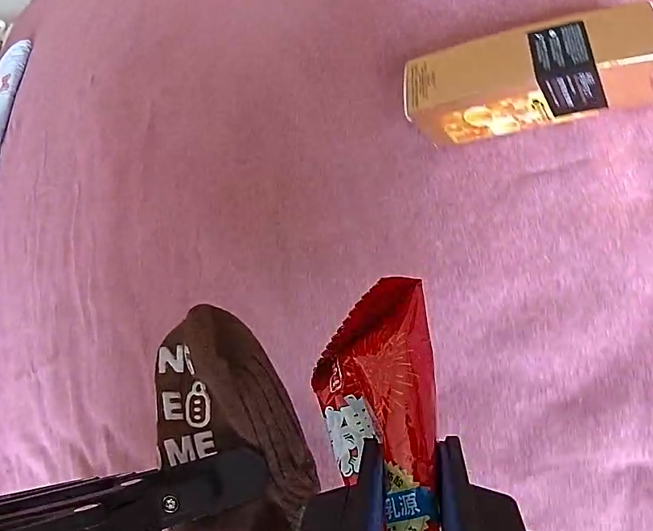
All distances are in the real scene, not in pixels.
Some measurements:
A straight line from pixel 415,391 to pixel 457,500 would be 2.7 cm long.
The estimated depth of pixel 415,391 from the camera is 10.6 cm.
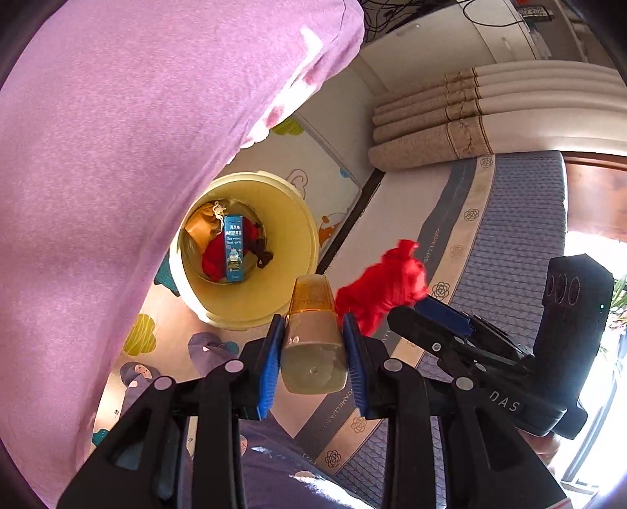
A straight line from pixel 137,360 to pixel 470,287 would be 87.2 cm long.
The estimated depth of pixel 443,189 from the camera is 56.7 cm.
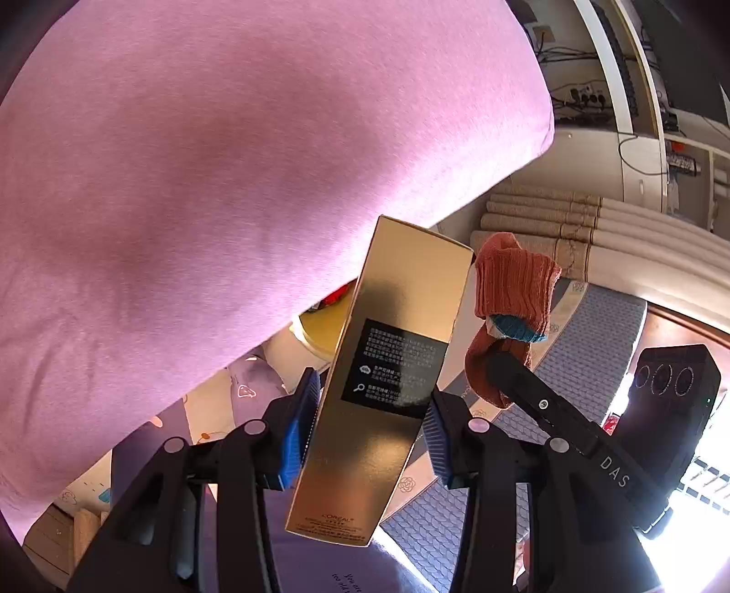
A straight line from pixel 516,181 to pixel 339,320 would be 89.4 cm long.
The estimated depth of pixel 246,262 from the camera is 13.6 cm.
